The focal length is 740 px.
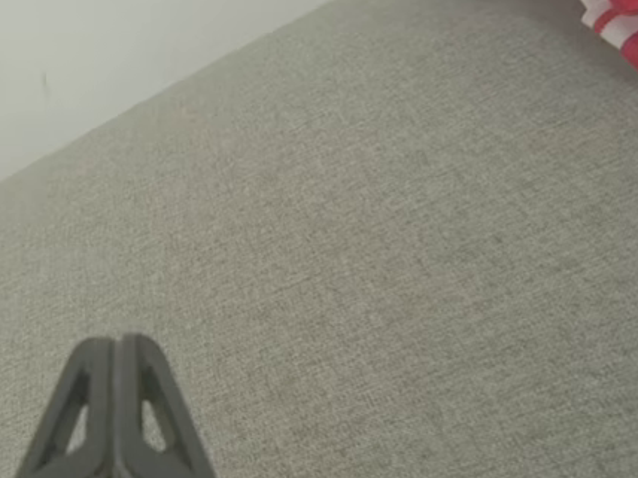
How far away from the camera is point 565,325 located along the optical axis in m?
0.202

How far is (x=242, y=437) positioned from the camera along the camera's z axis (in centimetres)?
20.3

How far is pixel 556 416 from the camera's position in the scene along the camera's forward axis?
0.183 m

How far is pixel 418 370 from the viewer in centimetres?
20.3

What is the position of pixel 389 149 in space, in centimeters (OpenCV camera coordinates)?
(2.4, -3.1, 28.4)

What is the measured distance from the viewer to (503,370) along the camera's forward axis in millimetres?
196

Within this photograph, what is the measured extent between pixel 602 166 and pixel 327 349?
0.096 m

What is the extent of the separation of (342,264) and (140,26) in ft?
1.367

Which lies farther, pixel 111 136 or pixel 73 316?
pixel 111 136

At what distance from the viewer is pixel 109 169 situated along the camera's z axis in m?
0.374

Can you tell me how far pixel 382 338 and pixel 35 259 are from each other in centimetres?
18.3

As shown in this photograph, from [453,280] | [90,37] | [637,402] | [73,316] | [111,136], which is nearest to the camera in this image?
[637,402]

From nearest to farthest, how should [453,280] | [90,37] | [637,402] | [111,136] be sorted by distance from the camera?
[637,402]
[453,280]
[111,136]
[90,37]

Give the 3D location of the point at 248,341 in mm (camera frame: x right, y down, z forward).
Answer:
(-21, 32, 230)

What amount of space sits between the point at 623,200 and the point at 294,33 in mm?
250

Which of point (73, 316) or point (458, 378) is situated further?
point (73, 316)

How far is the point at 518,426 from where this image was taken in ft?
0.603

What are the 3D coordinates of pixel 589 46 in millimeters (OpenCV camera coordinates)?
(90, -65, 290)

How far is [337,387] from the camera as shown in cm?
20.7

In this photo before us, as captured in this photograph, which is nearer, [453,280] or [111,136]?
[453,280]

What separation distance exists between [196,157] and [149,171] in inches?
0.97

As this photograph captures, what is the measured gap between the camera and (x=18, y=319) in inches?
11.26

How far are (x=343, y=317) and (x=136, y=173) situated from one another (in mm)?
169
